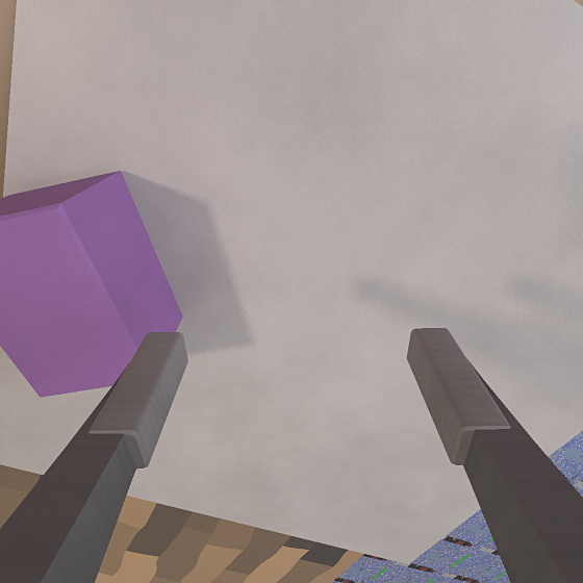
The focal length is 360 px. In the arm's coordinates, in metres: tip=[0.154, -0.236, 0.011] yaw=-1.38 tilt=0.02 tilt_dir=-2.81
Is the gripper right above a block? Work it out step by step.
Block: pixel (78, 284)
Spot straight below the gripper: (294, 232)
Gap right in the image ≈ -0.071 m
Gap up in the image ≈ 0.001 m
Image right, in the arm's axes = (cos(yaw), sin(yaw)) = (cos(-1.38), sin(-1.38)) = (0.190, -0.982)
Image up, in the arm's axes = (-sin(yaw), cos(yaw)) = (0.982, 0.190)
Move = gap right × image right + gap up × image up = -0.071 × (0.190, -0.982) + 0.001 × (0.982, 0.190) = (-0.013, 0.070) m
New position = tip + move = (0.154, -0.236) + (-0.013, 0.070) = (0.141, -0.166) m
Distance to move = √((-0.013)² + 0.070²) = 0.071 m
Lined up (within 0.02 m)? 0.071 ≥ 0.02, so no
